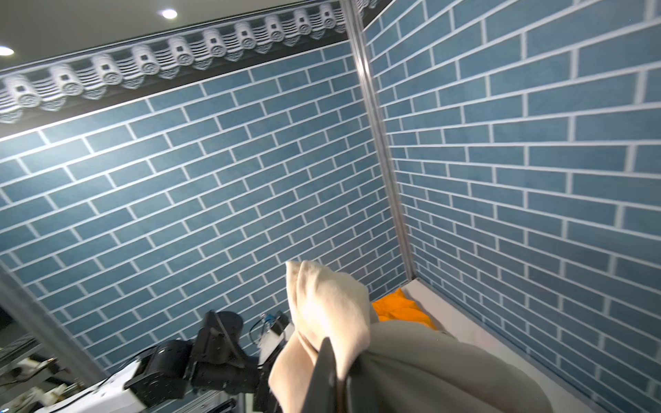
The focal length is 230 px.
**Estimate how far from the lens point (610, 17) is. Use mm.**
273 millimetres

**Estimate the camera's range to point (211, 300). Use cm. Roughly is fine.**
73 centimetres

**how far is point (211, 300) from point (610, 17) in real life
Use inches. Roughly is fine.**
38 inches

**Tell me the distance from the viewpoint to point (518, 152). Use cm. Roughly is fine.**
43 centimetres

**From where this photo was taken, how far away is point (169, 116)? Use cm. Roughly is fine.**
59 centimetres

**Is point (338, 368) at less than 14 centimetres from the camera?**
yes

